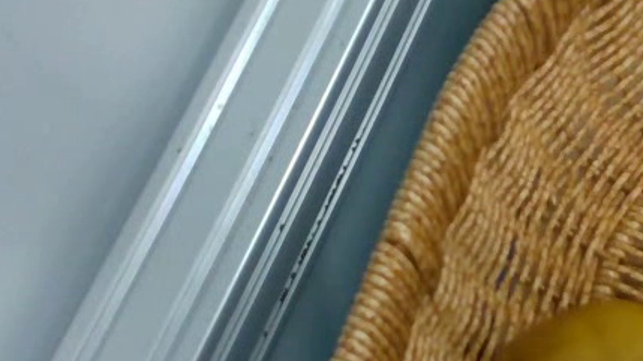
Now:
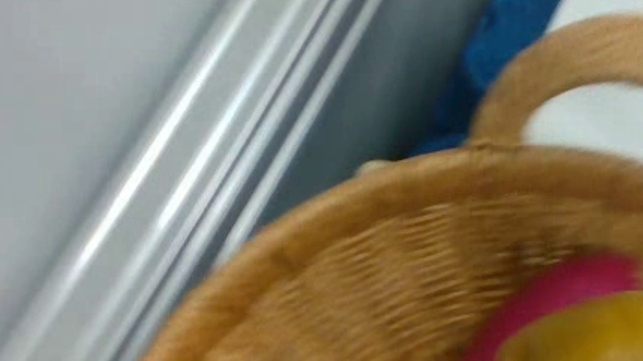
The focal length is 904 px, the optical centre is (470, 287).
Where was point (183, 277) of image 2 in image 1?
[357, 90]
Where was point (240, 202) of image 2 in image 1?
[411, 2]
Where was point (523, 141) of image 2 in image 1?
out of view
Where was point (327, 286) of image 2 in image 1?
[634, 23]
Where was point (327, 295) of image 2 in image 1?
[632, 37]
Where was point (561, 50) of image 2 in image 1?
out of view
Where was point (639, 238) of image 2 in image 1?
out of view
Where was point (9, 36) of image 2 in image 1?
out of view
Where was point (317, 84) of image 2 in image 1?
out of view
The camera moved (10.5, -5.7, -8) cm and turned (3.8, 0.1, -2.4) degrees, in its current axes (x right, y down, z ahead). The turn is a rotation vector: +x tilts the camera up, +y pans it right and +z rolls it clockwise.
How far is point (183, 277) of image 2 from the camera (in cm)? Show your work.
Match in image 1: (357, 90)
Lens distortion: small
With the camera's turn undone = (357, 90) rotated by (-3.8, -0.1, 2.4) degrees = (364, 147)
Parallax in x = 364 - 183 = 181 px
Pixels from centre = 364 - 470 = -106 px
Depth = (focal length × move right - pixels from centre × move ahead) / parallax = (904 × 10.5 - (-106) × (-8)) / 181 = (9492 - 848) / 181 = 8644 / 181 = 47.8 cm
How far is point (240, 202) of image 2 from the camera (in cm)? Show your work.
Match in image 1: (411, 2)
Lens distortion: small
With the camera's turn undone = (411, 2) rotated by (-3.8, -0.1, 2.4) degrees = (421, 64)
Parallax in x = 421 - 240 = 181 px
Pixels from centre = 421 - 470 = -49 px
Depth = (focal length × move right - pixels from centre × move ahead) / parallax = (904 × 10.5 - (-49) × (-8)) / 181 = (9492 - 392) / 181 = 9100 / 181 = 50.3 cm
